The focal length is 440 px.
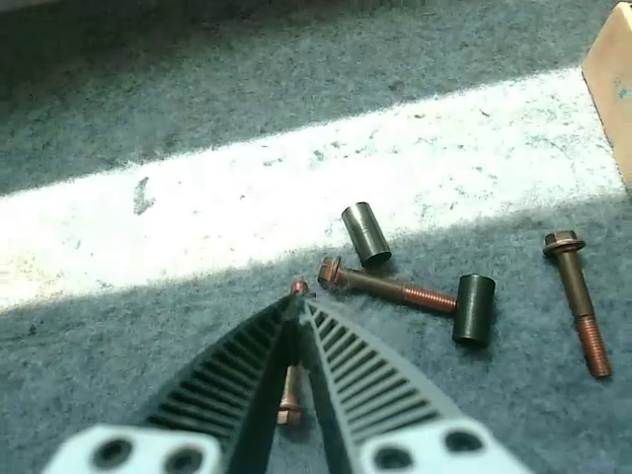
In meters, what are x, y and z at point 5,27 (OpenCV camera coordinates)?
(-0.265, -0.179, 0.376)

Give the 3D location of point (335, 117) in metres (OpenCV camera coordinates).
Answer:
(0.013, -0.081, 0.303)

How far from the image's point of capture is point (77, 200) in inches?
11.51

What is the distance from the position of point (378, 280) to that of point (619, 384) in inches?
5.02

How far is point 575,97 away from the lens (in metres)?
0.291

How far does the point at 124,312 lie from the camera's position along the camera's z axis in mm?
257

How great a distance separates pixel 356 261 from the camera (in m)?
0.258

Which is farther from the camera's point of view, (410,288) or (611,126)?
(611,126)

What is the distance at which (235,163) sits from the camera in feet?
0.964

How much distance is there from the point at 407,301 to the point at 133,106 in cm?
23.7

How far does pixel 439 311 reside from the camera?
24.2 cm

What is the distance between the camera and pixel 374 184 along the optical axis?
0.912 ft

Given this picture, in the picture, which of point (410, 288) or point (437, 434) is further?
point (410, 288)

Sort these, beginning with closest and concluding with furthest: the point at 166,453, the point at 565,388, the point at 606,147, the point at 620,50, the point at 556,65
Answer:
the point at 166,453, the point at 565,388, the point at 620,50, the point at 606,147, the point at 556,65

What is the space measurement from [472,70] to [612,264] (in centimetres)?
15.5

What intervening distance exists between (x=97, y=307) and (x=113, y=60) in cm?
19.9

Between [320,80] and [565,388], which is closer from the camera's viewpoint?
[565,388]

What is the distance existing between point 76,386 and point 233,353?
182 mm

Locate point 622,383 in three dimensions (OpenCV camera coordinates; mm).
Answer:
(151, 72, 219)

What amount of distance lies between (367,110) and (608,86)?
146 mm

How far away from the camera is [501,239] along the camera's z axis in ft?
0.837

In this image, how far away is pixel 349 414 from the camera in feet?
0.277

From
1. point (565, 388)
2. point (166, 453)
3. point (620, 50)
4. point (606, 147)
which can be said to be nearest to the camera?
point (166, 453)
